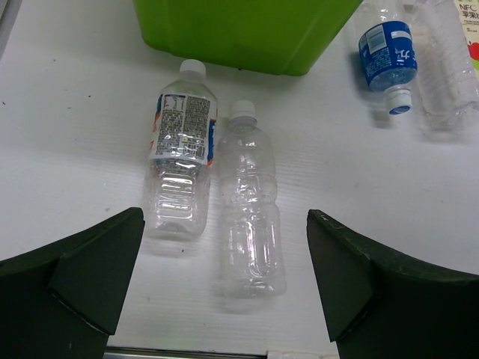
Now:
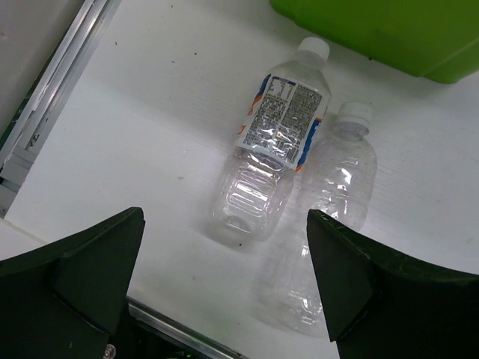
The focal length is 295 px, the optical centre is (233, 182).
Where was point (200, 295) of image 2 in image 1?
[160, 312]
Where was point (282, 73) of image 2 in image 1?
[172, 90]
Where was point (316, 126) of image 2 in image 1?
[213, 126]
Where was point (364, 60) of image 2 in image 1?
[235, 71]
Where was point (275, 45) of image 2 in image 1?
[160, 75]
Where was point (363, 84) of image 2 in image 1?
[241, 89]
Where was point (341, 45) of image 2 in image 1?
[214, 64]
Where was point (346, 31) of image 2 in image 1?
[214, 50]
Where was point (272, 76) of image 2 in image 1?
[164, 95]
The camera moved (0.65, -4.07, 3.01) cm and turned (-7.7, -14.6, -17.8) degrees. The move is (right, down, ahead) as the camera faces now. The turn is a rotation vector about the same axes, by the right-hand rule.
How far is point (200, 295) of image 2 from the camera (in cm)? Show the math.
In image 1: (160, 312)
Lens distortion: small
Corrected for the turn = (160, 312) rotated by (7.7, 14.6, 17.8) degrees = (210, 248)
Parallax in y = 248 - 295 = -47 px
Pixels from centre = 248 - 182 = 66 px
Depth = (focal length * move down - pixels from centre * move ahead) / parallax = (295 * (-4.07) - 66 * 3.01) / (-47) = (-1200.65 - 198.66) / (-47) = -1399.31 / (-47) = 29.8 cm
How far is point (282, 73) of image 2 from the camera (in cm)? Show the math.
In image 1: (172, 90)
Lens distortion: small
Corrected for the turn = (172, 90) rotated by (7.7, 14.6, 17.8) degrees = (284, 42)
Parallax in y = 42 - 73 = -31 px
Pixels from centre = 42 - 182 = -140 px
Depth = (focal length * move down - pixels from centre * move ahead) / parallax = (295 * (-4.07) - (-140) * 3.01) / (-31) = (-1200.65 - (-421.4)) / (-31) = -779.25 / (-31) = 25.1 cm
